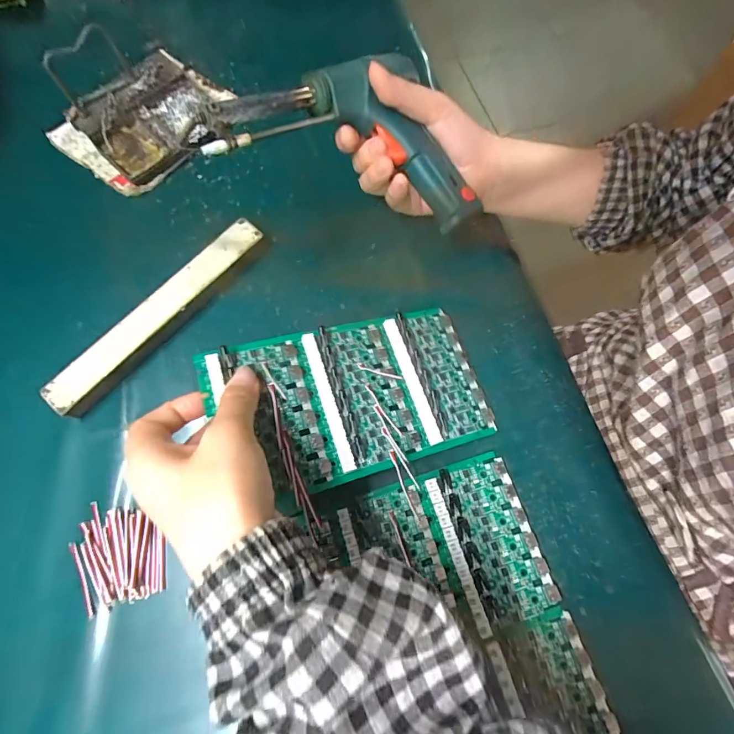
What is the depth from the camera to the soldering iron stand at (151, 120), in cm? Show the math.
Edge pixels: (43, 54), (194, 155)
Actual span across the line of sight ≈ 16.6 cm
Span in pixels = √((194 − 43)² + (155 − 54)²) = 182 px
Focal length ≈ 400 px
Depth = focal length × actual span ÷ span in pixels = 400 × 16.6 ÷ 182 = 36.5 cm
